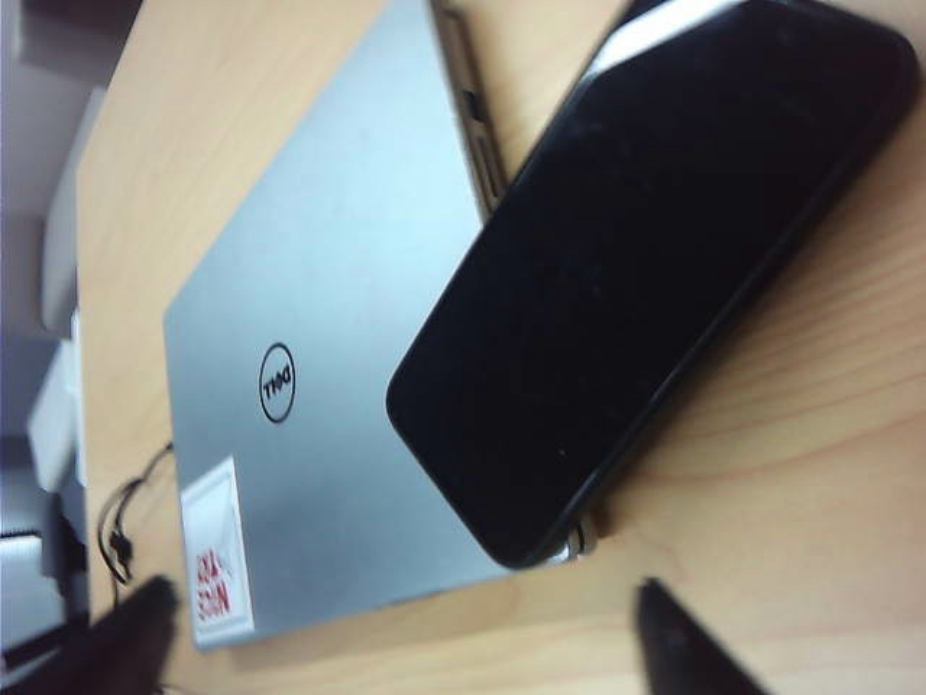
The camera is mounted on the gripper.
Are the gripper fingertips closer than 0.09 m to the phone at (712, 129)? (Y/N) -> N
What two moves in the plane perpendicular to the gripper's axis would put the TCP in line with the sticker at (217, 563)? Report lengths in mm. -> You'd move 139 mm left and 219 mm down.
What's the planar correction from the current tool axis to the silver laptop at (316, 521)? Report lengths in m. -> Move 0.063 m left and 0.139 m down.
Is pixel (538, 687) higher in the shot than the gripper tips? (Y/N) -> N.
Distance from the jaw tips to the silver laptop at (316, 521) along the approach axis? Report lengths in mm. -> Close to 146 mm.
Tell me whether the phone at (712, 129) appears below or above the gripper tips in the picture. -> The phone at (712, 129) appears above the gripper tips in the picture.
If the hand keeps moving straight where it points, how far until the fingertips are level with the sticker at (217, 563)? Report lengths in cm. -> Something like 19.0 cm.
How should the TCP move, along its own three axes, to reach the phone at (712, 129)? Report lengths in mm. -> The gripper should go 67 mm right, 42 mm up and 107 mm forward.
